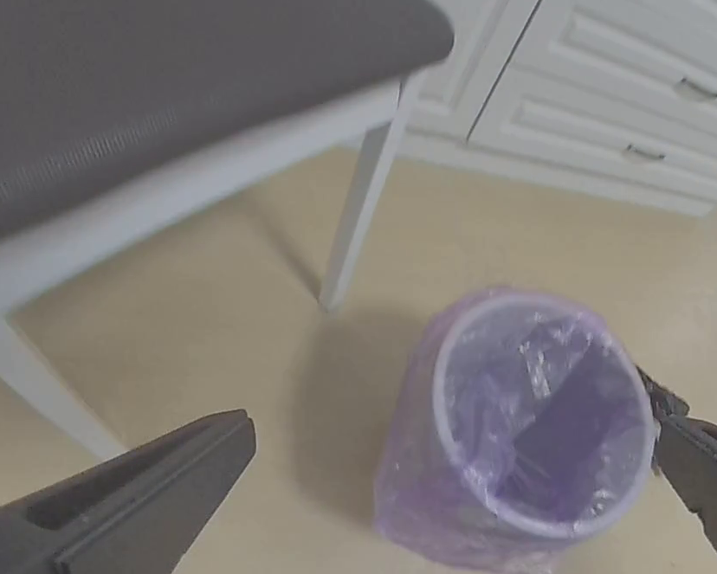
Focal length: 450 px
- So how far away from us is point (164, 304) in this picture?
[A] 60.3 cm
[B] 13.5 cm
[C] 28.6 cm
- [A] 60.3 cm
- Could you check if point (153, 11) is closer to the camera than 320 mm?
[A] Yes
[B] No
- [A] Yes
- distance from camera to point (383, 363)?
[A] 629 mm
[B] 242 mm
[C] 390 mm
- [A] 629 mm
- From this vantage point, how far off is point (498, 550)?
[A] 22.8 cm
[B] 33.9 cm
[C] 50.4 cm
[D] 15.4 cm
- [B] 33.9 cm
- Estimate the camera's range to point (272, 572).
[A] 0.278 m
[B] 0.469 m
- [B] 0.469 m
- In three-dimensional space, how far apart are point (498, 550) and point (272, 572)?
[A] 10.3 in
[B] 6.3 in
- [A] 10.3 in
